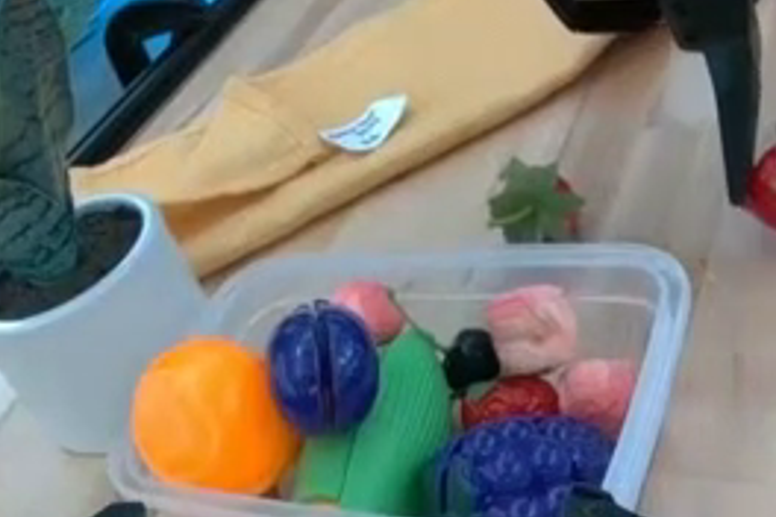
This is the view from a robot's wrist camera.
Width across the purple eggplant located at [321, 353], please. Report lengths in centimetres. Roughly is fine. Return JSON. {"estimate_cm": 3}
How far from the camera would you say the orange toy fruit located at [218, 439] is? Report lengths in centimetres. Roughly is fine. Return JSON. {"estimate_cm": 30}
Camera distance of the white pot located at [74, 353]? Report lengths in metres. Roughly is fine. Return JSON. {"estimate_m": 0.38}
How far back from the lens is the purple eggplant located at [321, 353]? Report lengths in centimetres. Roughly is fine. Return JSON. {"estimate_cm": 28}
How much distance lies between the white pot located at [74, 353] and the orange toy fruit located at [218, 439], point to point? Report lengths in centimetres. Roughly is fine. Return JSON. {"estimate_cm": 11}
